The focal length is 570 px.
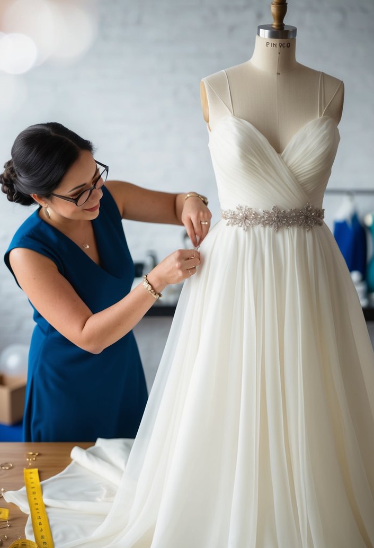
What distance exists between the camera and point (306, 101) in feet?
4.86

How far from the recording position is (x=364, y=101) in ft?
12.8

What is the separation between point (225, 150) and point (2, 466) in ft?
3.99

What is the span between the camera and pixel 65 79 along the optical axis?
3852 mm

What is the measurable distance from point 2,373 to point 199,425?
2.69m

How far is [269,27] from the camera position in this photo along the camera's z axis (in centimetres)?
150

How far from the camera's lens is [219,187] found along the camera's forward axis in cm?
154

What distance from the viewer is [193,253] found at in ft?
4.81

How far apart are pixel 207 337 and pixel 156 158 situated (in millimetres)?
2765

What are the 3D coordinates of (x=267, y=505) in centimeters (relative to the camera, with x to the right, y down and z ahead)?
(18, 53, 131)

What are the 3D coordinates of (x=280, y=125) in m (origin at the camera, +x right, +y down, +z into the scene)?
(0.24, -0.38, 1.47)

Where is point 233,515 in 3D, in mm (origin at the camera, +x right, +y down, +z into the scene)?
(101, 528, 1255)

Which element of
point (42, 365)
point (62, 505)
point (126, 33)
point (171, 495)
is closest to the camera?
point (171, 495)

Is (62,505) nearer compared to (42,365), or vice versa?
(62,505)

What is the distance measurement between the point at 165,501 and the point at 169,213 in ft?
3.86

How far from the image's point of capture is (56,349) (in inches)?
78.9

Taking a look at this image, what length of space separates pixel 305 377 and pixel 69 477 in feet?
2.78

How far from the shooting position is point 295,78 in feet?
4.91

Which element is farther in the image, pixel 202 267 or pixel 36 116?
pixel 36 116

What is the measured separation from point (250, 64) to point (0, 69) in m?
2.81

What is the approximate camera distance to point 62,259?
186 cm

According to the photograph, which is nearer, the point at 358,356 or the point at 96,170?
the point at 358,356

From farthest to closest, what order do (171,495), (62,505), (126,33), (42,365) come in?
(126,33)
(42,365)
(62,505)
(171,495)
